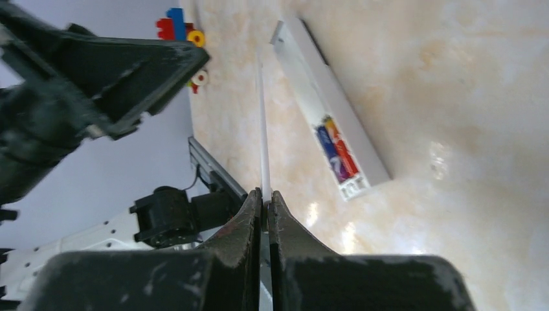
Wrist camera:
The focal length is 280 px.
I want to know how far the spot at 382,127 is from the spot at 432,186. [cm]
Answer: approximately 4.8 centimeters
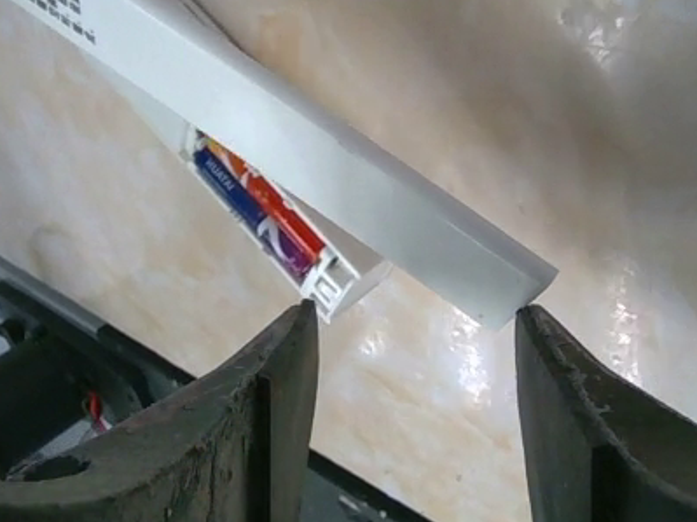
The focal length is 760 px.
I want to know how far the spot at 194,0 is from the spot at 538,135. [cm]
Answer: approximately 11.2 centimeters
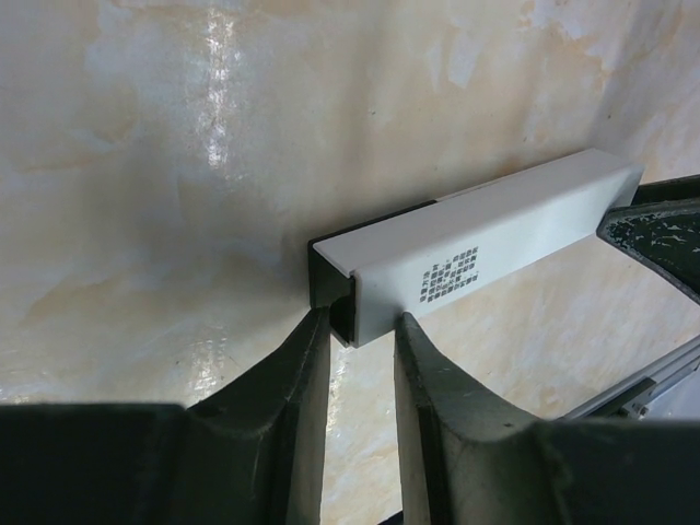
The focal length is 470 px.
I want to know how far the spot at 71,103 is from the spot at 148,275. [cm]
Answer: approximately 4.4 centimeters
